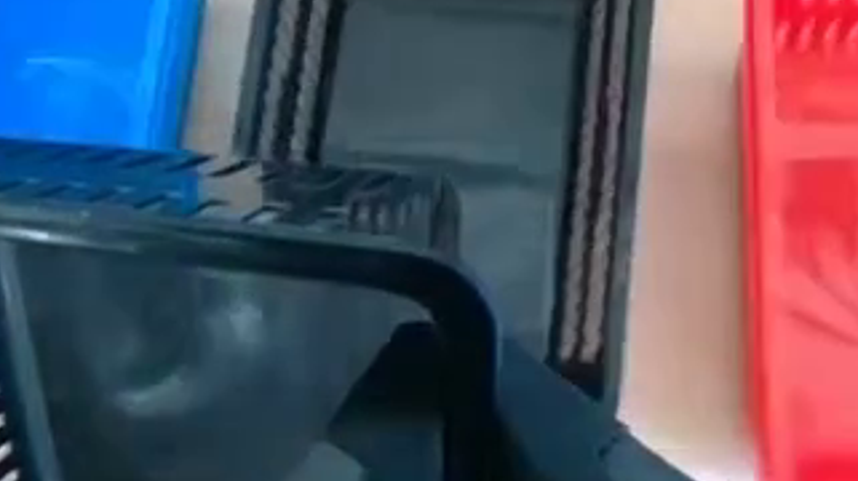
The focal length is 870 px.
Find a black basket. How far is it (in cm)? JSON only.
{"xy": [450, 20], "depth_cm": 30.1}
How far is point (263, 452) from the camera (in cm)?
14.3
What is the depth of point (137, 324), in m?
0.143
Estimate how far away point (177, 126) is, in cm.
28.8
